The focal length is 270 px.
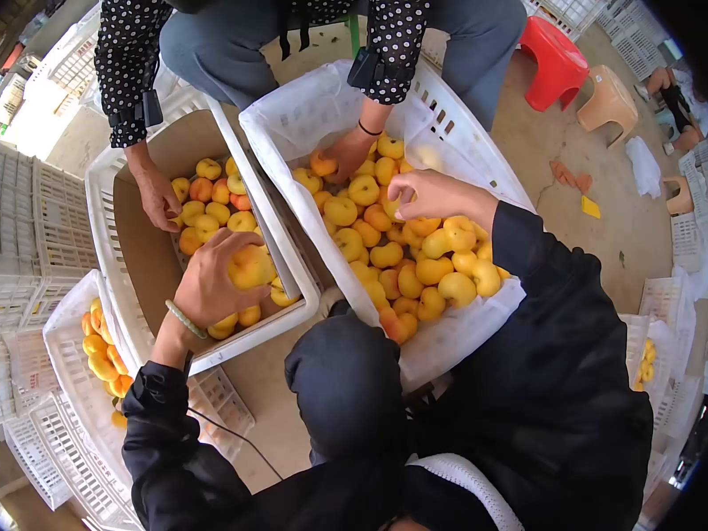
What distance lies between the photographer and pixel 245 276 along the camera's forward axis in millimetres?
280

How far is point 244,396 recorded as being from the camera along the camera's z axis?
638 millimetres

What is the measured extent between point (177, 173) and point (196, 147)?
9.3cm

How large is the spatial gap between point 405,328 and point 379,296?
80 mm

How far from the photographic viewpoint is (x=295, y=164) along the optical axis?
23.89 inches

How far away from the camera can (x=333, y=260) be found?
1.200 feet

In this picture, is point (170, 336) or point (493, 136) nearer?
point (170, 336)

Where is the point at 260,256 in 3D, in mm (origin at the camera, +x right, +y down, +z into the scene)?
(-106, -10, 295)

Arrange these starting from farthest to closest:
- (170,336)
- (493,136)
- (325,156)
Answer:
(493,136)
(325,156)
(170,336)

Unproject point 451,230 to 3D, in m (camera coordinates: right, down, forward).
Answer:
(0.183, -0.066, 0.484)

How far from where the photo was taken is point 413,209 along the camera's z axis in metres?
0.327

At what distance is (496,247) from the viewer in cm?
26.9

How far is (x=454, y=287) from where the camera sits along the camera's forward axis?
0.467 metres

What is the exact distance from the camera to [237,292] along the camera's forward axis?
26.3cm

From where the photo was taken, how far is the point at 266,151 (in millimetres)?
363

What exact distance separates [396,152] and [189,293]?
534mm

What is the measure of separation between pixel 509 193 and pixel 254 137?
1.409 ft

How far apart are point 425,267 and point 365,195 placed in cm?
21.1

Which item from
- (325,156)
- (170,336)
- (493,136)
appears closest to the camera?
(170,336)

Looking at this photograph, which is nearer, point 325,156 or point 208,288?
point 208,288

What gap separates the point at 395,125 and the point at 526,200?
392mm

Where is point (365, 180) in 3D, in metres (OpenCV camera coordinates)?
(0.029, -0.192, 0.596)
